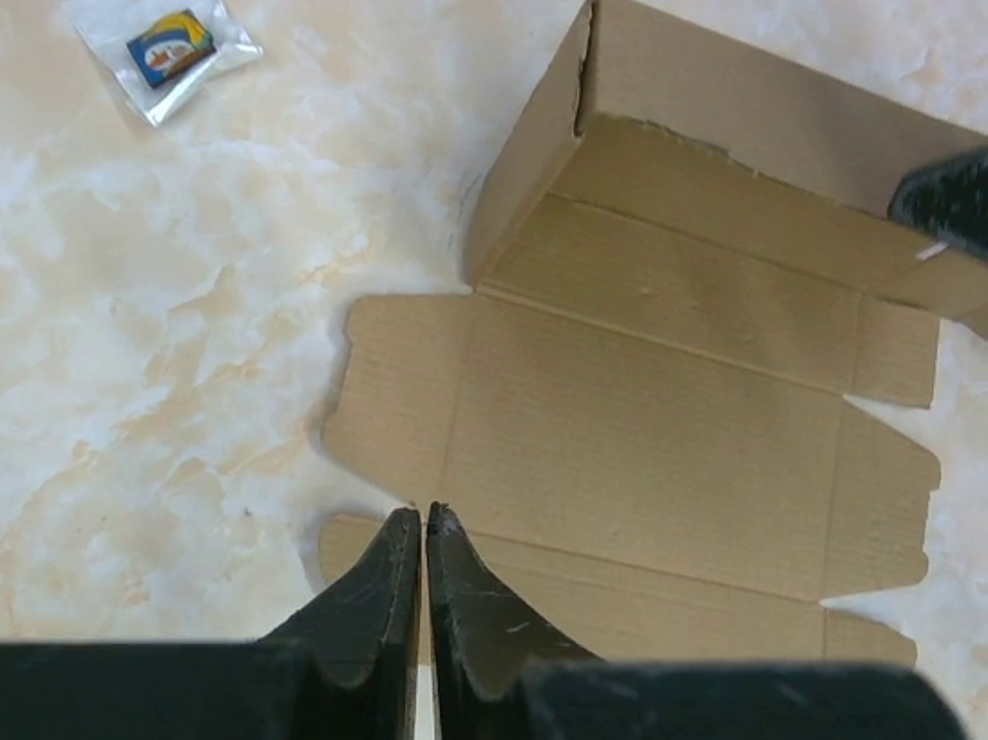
### If I flick the little plastic packet at pixel [161, 46] sideways toward whichever left-or-right border of the image is farthest, does it go left or right?
right

### To turn away from the little plastic packet at pixel [161, 46], should the wrist camera pan right or left?
right

